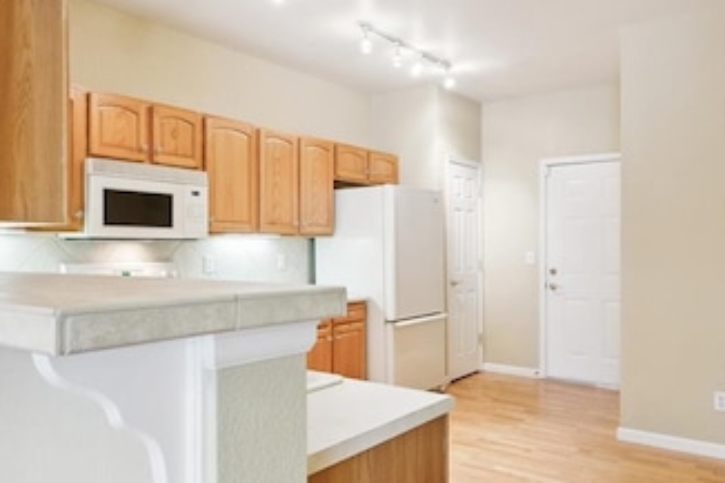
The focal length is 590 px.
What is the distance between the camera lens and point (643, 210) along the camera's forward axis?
373 cm

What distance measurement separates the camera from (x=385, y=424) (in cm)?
112

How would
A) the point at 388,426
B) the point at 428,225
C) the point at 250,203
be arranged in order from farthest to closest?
the point at 428,225, the point at 250,203, the point at 388,426

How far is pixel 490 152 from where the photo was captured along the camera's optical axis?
19.3ft

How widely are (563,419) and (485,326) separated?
167 cm

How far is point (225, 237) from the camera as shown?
420cm

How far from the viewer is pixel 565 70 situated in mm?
4773

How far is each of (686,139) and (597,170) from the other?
5.54 ft

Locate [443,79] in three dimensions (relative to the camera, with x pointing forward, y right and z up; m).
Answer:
(5.01, 0.69, 1.38)

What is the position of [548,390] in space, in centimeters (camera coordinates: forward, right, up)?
(508, 161, -129)

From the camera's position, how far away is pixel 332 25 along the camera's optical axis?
12.4 feet

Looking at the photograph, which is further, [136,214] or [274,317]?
[136,214]

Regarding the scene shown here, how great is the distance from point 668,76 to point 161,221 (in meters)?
3.17

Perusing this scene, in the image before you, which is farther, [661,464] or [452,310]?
[452,310]

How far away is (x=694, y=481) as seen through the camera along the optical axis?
313 cm

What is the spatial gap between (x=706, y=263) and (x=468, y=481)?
6.28 feet

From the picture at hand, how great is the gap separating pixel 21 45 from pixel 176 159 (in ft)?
6.39

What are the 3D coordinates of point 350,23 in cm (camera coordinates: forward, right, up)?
(375, -7, 138)

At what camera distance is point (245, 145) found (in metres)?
3.94

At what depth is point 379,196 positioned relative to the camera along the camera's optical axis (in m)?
4.58

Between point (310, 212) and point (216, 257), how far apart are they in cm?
78

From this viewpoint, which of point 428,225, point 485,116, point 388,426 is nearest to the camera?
point 388,426

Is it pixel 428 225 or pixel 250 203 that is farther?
pixel 428 225
